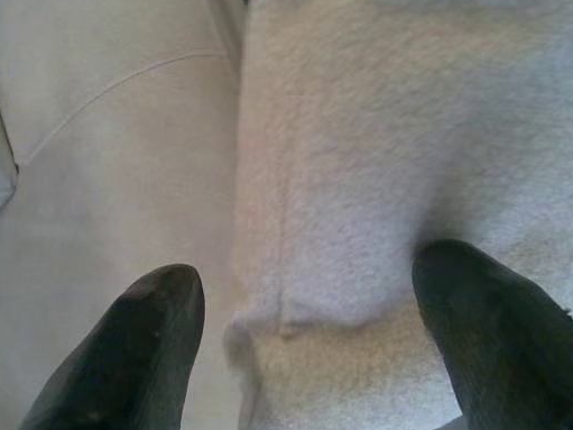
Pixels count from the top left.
Pick the farther one: pixel (94, 113) or pixel (348, 15).
Pixel (94, 113)
Need to know the nearer one: pixel (554, 191) or pixel (80, 46).
Pixel (554, 191)
How far back from the lens is pixel (85, 210)?
About 365 millimeters
